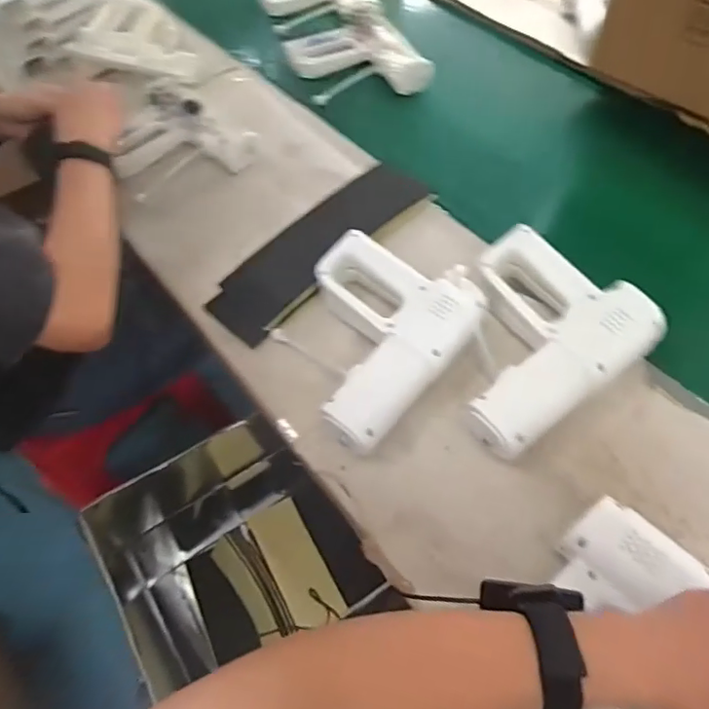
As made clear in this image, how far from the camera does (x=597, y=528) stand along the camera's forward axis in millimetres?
440

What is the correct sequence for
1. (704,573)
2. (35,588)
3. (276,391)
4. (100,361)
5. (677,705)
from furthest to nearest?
1. (35,588)
2. (100,361)
3. (276,391)
4. (704,573)
5. (677,705)

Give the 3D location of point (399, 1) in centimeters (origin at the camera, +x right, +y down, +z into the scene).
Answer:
(8.5, -66.5, 102.8)

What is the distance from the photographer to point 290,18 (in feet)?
3.297

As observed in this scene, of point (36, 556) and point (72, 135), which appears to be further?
point (36, 556)

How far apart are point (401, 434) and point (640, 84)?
1.978ft

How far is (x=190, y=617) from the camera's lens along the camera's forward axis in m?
1.159

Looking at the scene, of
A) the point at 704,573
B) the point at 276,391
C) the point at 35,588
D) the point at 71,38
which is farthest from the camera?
the point at 35,588

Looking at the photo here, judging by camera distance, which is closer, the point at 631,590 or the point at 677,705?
the point at 677,705

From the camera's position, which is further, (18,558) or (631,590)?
(18,558)

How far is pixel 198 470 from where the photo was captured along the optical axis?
1101mm

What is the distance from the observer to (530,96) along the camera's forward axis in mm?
841

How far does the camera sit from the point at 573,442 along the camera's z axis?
52.6 cm

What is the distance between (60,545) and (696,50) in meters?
1.282

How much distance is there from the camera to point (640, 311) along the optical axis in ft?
1.726

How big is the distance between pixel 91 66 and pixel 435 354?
2.977ft

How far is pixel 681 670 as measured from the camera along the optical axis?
0.317m

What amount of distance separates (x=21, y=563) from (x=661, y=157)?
129.0 centimetres

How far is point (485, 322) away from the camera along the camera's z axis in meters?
0.590

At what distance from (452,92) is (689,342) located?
1.696 ft

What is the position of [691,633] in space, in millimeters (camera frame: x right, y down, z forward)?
(205, 170, 332)

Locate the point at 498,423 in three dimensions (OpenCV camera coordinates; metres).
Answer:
(0.131, 0.062, 0.496)

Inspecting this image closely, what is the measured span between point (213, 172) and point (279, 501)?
0.764m
